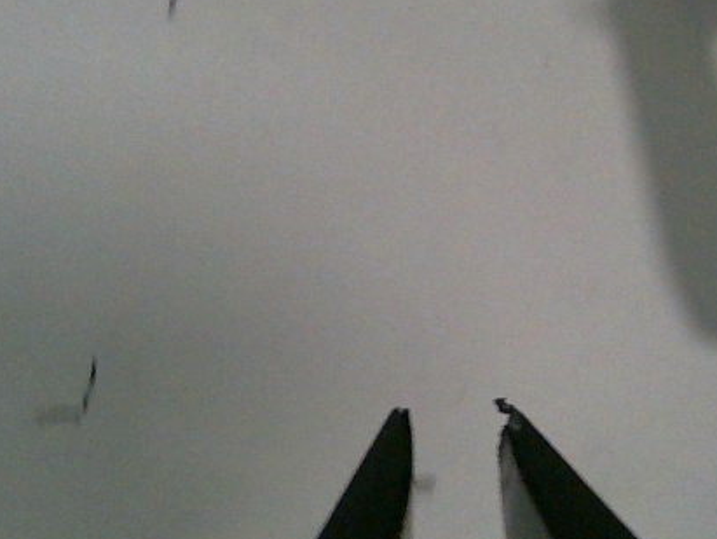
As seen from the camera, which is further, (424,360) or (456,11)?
(456,11)

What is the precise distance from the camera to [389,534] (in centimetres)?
7.3

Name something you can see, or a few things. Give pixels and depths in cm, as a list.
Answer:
- bare white table (348,189): 21.8 cm

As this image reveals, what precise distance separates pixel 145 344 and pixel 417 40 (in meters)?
0.143

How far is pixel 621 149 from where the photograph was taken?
227mm

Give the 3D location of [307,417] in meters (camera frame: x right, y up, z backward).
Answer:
(-0.013, -0.038, -0.180)

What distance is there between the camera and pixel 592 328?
7.65 inches

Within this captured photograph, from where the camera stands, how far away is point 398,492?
8.0 cm

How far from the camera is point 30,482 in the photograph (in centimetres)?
17.0

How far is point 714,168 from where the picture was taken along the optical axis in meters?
0.224

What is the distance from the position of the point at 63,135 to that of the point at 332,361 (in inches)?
4.62

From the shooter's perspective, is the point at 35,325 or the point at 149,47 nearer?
the point at 35,325

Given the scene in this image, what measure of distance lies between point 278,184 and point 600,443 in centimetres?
12.0

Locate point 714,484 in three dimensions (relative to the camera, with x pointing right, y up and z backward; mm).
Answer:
(90, -54, -173)

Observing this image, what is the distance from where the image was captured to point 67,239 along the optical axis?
0.207 meters

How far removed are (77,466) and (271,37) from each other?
0.157 metres

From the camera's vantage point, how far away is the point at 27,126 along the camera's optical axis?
0.746 ft
